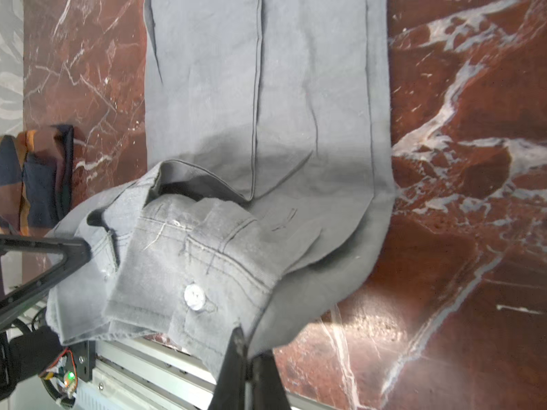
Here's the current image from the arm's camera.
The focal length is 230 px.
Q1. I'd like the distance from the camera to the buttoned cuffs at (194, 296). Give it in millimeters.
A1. The camera is 108 mm from the buttoned cuffs at (194, 296).

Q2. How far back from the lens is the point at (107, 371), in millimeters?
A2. The point at (107, 371) sits about 307 mm away.

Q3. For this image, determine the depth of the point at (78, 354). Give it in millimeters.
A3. Looks like 325 mm.

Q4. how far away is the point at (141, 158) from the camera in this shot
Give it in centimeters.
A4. The depth is 28.6 cm.

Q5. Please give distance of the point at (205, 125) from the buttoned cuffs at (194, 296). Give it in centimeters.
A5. Somewhere around 17.0 cm.

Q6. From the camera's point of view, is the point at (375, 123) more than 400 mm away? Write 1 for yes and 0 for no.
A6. 0

